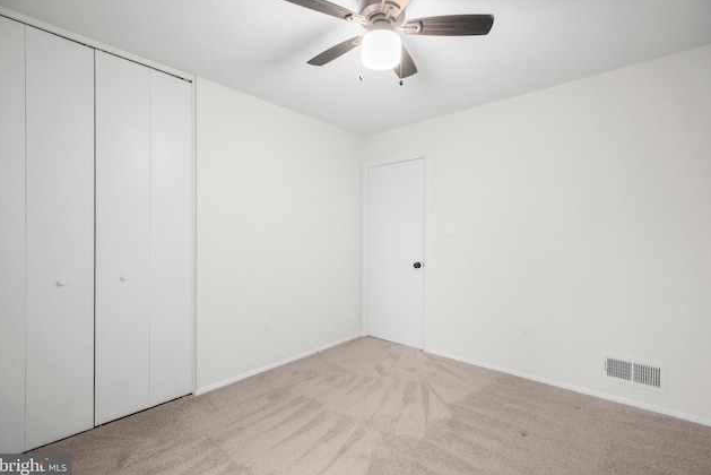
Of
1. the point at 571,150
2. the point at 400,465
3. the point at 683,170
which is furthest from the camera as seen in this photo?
the point at 571,150

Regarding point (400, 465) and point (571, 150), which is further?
point (571, 150)

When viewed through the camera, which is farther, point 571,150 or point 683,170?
point 571,150

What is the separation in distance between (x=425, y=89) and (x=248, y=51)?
1435 mm

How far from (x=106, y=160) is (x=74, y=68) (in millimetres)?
578

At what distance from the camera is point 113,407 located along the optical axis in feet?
7.02

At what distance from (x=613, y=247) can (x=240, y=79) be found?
10.6 ft

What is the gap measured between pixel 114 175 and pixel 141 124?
42 centimetres

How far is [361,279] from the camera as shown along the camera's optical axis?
407 cm

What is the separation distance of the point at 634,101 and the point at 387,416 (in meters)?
2.92

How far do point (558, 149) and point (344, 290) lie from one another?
2587 mm

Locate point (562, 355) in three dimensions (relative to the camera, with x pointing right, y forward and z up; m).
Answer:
(1.73, 2.64, -0.99)

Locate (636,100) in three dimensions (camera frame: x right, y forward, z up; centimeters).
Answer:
(208, 234, 101)

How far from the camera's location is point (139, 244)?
7.42 feet

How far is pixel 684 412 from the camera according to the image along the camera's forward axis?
7.13ft

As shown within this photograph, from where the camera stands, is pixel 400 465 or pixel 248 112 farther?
pixel 248 112

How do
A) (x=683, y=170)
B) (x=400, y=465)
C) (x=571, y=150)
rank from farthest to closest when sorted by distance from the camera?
(x=571, y=150) → (x=683, y=170) → (x=400, y=465)

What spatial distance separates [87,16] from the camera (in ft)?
6.04

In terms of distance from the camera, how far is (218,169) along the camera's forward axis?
266 cm

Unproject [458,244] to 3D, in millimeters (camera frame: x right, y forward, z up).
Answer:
(1052, 3234, -75)

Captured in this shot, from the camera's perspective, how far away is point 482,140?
3082 millimetres

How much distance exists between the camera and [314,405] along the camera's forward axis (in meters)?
2.35

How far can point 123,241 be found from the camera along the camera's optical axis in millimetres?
2190
